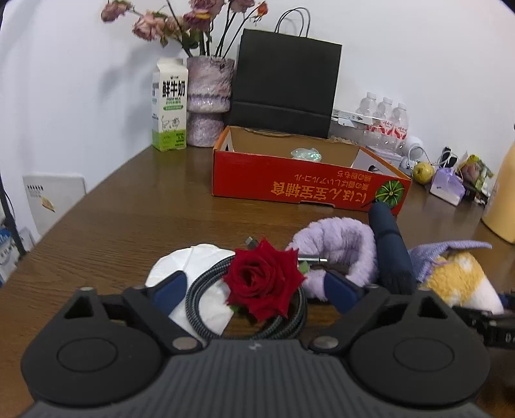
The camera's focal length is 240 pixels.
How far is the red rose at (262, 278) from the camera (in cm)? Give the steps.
Real span ≈ 4.9 cm
Edge pixels: (230, 264), (294, 292)
Span in pixels = √((294 - 230)² + (292 - 264)²) = 70 px
Depth = focal length · real span / span in pixels = 240 · 4.9 / 70 = 16.8 cm
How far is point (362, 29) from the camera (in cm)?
52.7
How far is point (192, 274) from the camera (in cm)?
18.6
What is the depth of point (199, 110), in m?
0.54
